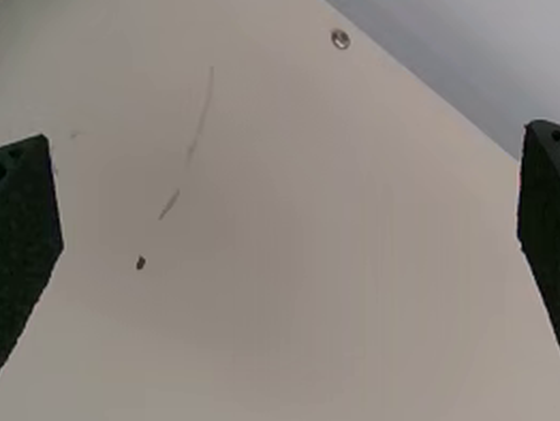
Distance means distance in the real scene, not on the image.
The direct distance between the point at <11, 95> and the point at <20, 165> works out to 302 mm.
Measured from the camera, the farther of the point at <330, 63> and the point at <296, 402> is the point at <330, 63>.
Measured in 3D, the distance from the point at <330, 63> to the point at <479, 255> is 161 mm.
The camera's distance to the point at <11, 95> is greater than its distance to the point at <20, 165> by 284 mm.
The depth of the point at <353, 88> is 531 mm.
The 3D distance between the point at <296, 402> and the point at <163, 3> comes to 231 mm.
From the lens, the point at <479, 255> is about 548 mm away.
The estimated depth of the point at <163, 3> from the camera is 472 mm.
